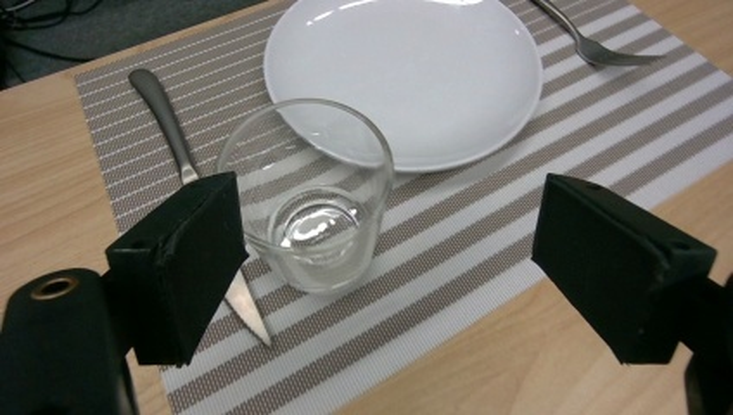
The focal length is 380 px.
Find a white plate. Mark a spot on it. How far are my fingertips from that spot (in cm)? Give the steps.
Where the fingertips would meet: pixel (383, 191), depth ≈ 10.8 cm
White plate: pixel (429, 64), depth ≈ 28.4 cm
Forward = object depth - fingertip depth = 28.4 - 10.8 = 17.6 cm
Right of the fingertips ≈ 4.3 cm
Down from the fingertips ≈ -10.4 cm
Total distance = sqrt(forward^2 + right^2 + down^2) = sqrt(17.6^2 + 4.3^2 + (-10.4)^2) = 20.9 cm
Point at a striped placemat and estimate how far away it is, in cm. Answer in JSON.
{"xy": [626, 130], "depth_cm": 26.8}
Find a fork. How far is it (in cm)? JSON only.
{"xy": [597, 56], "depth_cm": 29.8}
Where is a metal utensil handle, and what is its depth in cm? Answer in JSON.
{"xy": [144, 80], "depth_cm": 27.6}
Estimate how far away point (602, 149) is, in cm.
26.0
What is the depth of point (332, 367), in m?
0.198
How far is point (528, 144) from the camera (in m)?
0.261
